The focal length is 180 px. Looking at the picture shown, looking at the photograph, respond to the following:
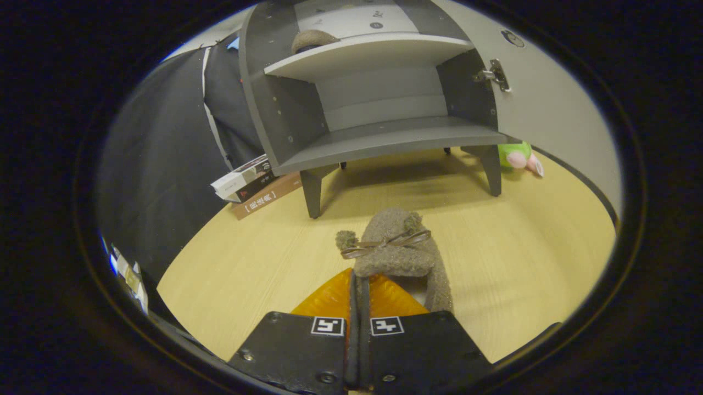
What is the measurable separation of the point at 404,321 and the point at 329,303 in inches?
1.87

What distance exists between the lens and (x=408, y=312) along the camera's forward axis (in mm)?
73

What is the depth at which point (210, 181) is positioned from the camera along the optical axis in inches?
26.76

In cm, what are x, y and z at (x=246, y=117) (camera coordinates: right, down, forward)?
(-54.7, -46.8, 66.0)

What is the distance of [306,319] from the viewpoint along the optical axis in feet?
0.203

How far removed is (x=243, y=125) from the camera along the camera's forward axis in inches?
26.88

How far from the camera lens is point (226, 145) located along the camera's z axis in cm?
73.3

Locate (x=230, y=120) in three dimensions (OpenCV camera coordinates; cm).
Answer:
(-66.3, -47.3, 65.3)

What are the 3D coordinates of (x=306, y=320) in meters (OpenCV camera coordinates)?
(-0.024, 0.065, 0.062)

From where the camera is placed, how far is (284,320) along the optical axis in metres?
0.058

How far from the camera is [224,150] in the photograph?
73.3 cm

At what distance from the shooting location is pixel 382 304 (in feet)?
0.279

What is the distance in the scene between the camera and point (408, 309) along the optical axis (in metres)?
0.077
